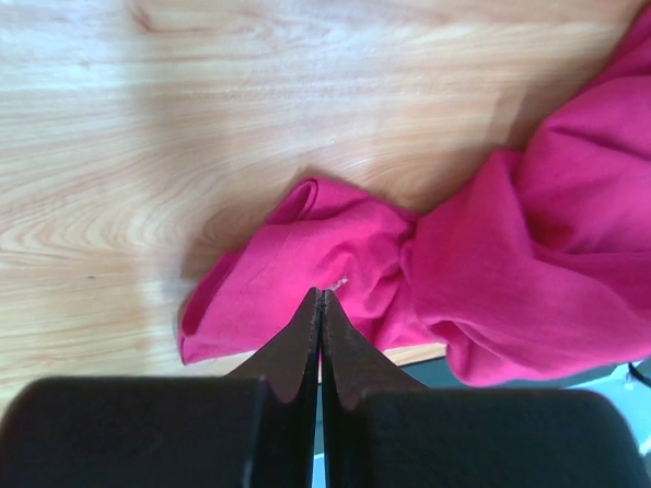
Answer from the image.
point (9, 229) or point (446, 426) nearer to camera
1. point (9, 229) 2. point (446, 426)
2
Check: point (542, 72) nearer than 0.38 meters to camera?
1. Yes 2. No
1
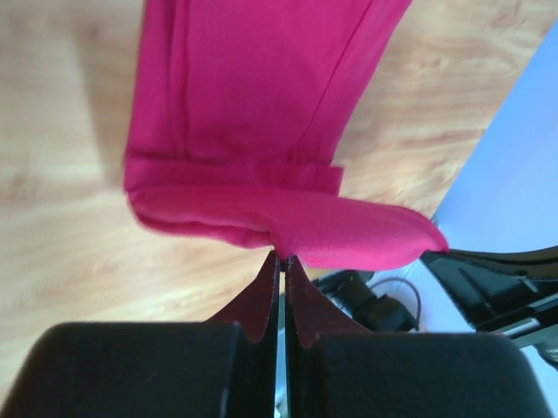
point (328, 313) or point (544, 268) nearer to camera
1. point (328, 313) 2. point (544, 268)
1
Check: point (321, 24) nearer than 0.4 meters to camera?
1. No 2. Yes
2
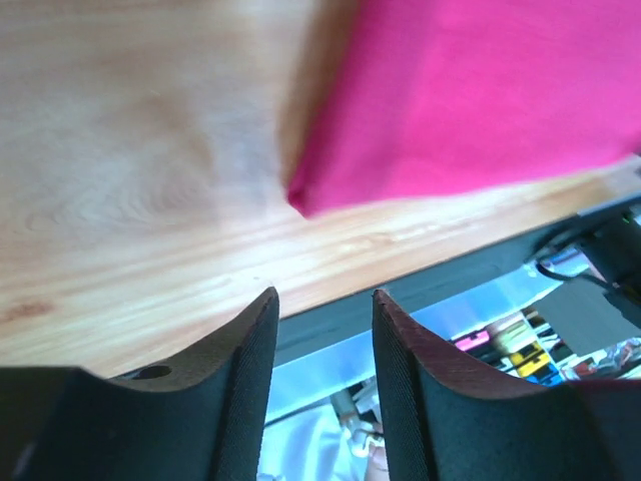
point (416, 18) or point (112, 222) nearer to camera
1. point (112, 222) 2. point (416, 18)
2
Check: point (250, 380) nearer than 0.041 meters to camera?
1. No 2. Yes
1
